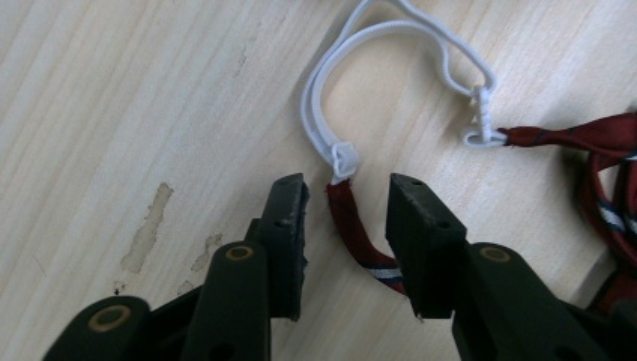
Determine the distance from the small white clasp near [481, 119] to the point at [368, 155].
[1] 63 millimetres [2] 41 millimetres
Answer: 2
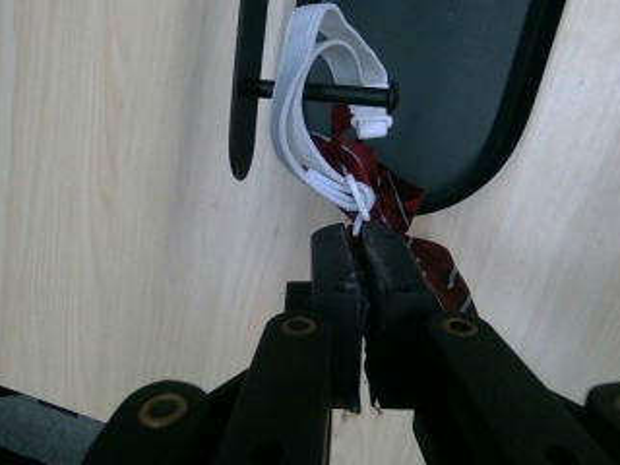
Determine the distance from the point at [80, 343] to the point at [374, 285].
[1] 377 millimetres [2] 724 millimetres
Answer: 1
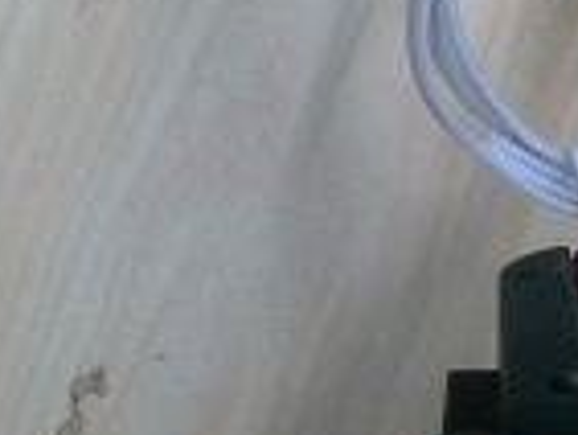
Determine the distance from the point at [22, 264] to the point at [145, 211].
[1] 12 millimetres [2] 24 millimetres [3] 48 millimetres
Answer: 2
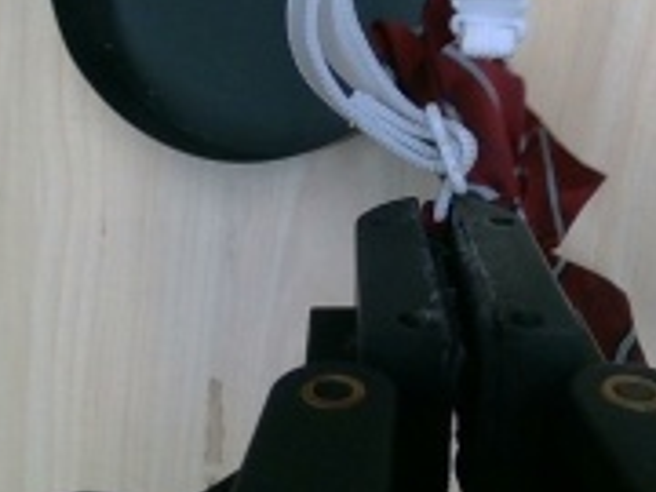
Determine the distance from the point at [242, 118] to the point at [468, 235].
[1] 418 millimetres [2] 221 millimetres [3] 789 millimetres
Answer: 2
